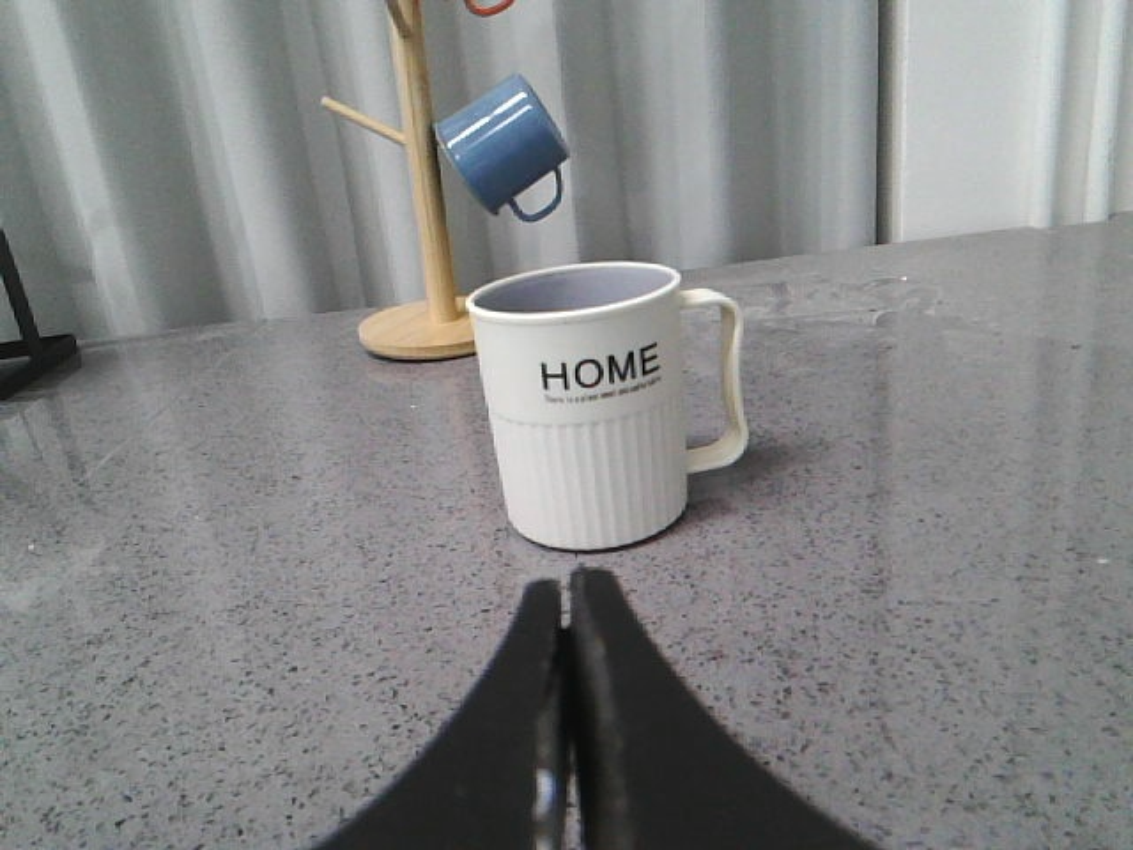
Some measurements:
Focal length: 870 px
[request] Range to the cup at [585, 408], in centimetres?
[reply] 31.2 centimetres.
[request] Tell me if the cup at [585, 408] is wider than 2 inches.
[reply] Yes.
